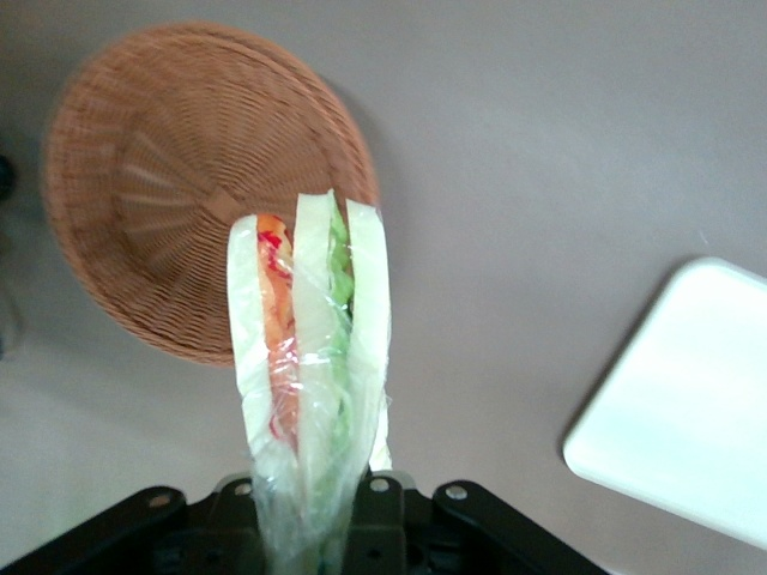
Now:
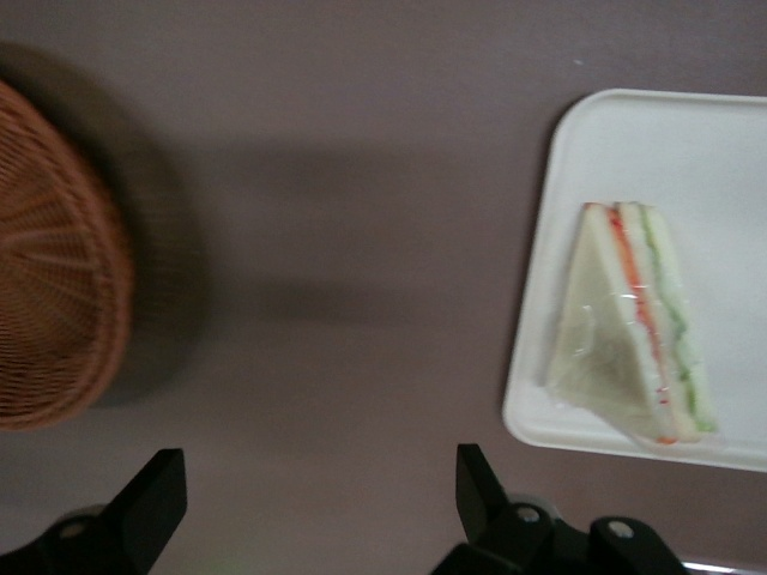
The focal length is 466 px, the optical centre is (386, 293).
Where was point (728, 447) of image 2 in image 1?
[696, 504]
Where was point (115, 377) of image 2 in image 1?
hidden
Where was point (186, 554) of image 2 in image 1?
hidden
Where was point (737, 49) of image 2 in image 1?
out of view
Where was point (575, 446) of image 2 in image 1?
[600, 480]
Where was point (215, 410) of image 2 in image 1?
hidden
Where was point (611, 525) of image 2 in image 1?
on the gripper
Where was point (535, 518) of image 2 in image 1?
on the gripper
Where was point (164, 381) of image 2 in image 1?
hidden
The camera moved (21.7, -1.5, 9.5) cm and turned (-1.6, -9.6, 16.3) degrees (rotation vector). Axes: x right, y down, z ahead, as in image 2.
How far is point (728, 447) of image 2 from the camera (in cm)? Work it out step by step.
Same point in image 1: (696, 504)
Lens distortion: small
With the camera's turn undone = (696, 504) rotated by (1.6, 9.6, -16.3) degrees = (874, 399)
Parallax in x = 874 - 728 = 146 px
Pixels from centre = 874 - 386 = 488 px
Depth = (focal length × move right - pixels from centre × move ahead) / parallax = (466 × 21.7 - 488 × 9.5) / 146 = (10112.2 - 4636) / 146 = 5476.2 / 146 = 37.5 cm
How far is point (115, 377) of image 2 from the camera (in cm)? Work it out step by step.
Same point in image 1: hidden, so can't triangulate
Depth ≈ 41.2 cm
